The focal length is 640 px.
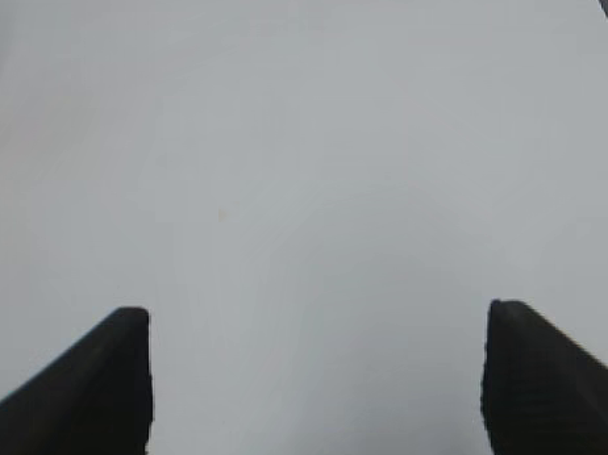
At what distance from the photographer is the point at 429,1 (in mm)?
568

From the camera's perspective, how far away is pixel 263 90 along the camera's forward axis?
20.05 inches

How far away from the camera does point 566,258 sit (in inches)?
16.18

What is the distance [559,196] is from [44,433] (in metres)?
0.418

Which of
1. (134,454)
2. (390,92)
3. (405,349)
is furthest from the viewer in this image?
(390,92)

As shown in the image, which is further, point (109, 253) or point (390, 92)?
point (390, 92)

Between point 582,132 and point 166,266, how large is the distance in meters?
0.314

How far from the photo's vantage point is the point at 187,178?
0.459 m

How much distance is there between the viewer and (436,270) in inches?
16.11

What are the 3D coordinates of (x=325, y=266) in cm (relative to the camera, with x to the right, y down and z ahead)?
(1.4, 2.5, 41.4)

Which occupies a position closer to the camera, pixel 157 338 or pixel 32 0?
pixel 157 338

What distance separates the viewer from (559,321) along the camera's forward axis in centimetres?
38.6

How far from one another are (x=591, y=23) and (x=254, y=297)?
0.381 metres

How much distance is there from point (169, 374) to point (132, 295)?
0.196 feet

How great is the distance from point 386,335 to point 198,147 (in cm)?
19.9

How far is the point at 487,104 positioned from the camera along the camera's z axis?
493mm

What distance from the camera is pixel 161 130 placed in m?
0.486

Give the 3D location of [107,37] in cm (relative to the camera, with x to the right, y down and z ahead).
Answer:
(-16.5, -16.0, 55.1)

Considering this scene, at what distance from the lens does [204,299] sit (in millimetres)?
403

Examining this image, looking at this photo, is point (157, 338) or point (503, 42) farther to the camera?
point (503, 42)

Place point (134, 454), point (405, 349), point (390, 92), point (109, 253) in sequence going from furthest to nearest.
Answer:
point (390, 92)
point (109, 253)
point (405, 349)
point (134, 454)

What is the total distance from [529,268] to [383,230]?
0.096 m

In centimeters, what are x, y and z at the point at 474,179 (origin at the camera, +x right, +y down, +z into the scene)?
(12.0, -3.4, 45.1)
